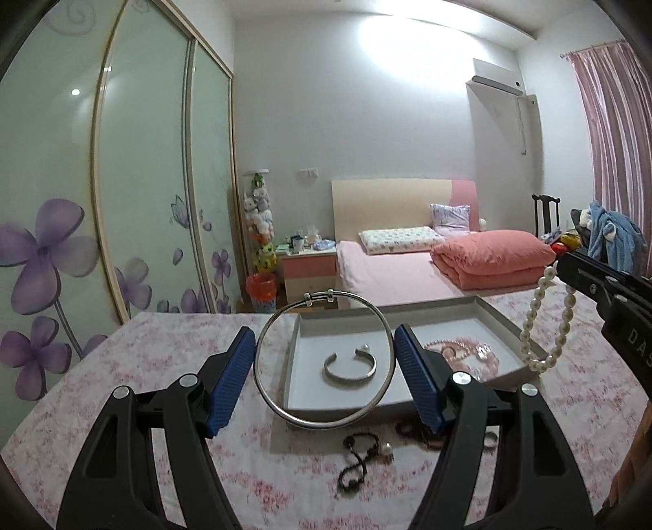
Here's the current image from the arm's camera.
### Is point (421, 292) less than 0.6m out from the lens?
no

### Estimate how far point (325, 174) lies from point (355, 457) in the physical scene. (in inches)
approximately 88.4in

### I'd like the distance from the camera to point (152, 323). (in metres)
approximately 0.442m

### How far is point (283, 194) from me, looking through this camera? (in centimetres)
approximately 222.9cm

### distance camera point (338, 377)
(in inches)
approximately 11.2in

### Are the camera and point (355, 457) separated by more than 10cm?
yes

